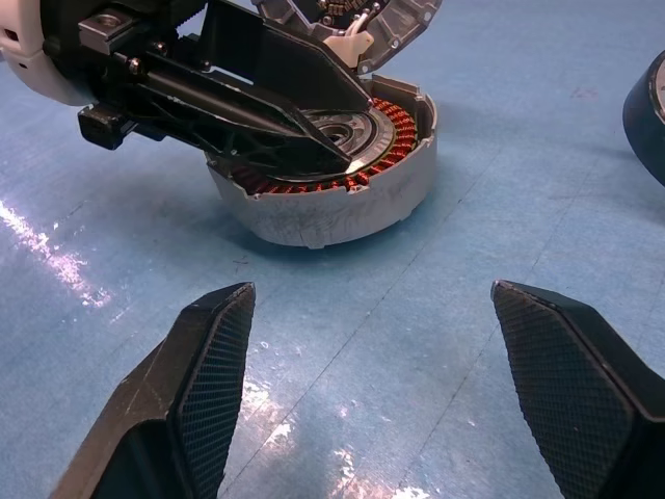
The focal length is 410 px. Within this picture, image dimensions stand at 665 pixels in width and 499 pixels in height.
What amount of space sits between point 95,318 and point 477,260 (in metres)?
0.151

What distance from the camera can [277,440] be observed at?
118mm

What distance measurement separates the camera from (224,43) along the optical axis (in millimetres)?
168

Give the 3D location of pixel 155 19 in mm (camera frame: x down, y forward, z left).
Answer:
(-79, 140, 59)

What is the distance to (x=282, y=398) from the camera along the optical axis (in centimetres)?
12.6

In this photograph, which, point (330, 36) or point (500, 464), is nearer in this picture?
point (500, 464)

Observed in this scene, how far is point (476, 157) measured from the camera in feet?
0.636

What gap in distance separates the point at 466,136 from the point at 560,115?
48 millimetres

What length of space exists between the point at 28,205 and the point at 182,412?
0.772 ft

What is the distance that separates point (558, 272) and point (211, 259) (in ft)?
0.439

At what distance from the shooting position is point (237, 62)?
174 mm

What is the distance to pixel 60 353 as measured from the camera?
15.6 centimetres

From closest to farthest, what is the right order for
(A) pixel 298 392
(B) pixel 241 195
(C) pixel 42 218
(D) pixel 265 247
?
(A) pixel 298 392, (B) pixel 241 195, (D) pixel 265 247, (C) pixel 42 218

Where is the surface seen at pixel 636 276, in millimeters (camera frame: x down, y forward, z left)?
(9, 136, -103)

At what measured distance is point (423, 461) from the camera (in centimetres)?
10.7

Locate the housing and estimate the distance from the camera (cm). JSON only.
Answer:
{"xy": [333, 209], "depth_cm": 14.1}

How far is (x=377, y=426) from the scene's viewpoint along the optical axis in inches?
4.52

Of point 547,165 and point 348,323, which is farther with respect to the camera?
point 547,165
